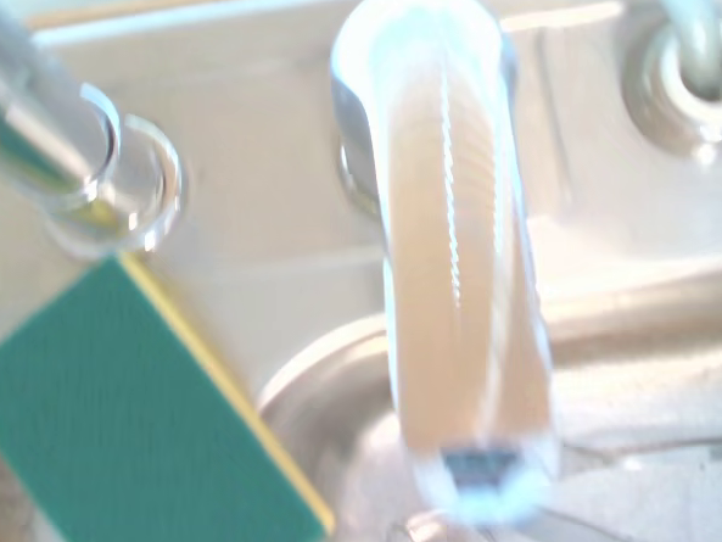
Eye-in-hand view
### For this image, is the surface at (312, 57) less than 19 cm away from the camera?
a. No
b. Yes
a

